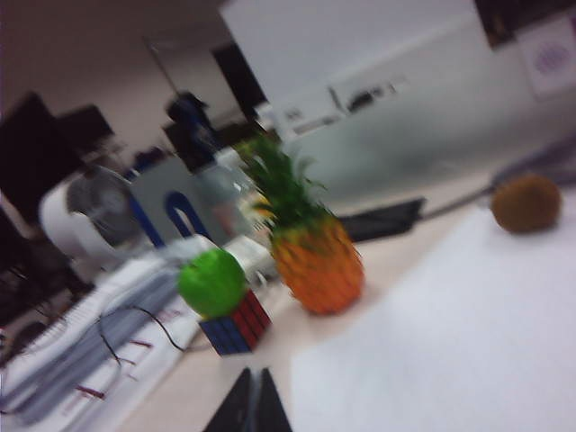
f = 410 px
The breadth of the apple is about 76 millimetres.
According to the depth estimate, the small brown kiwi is 433 millimetres from the camera.
